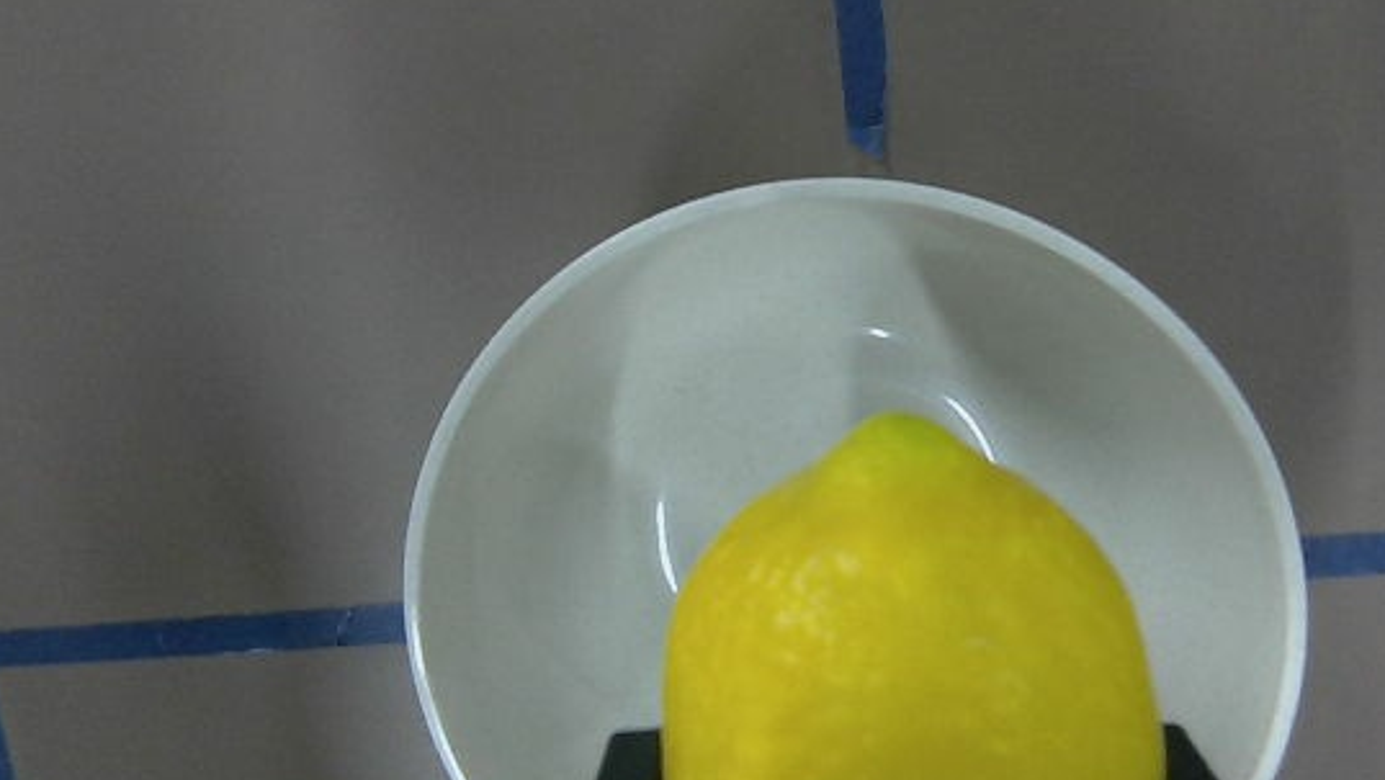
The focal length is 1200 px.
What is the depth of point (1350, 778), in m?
0.27
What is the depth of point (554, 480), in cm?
24.0
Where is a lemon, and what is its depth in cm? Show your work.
Position in the image: (917, 770)
Edges: (665, 695), (1152, 695)
Size in pixels = 1152 - 665 = 487 px
Physical size: about 5.8 cm
Distance = focal length * physical size / size in pixels = 1200 * 5.8 / 487 = 14.3 cm
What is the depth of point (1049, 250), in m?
0.19
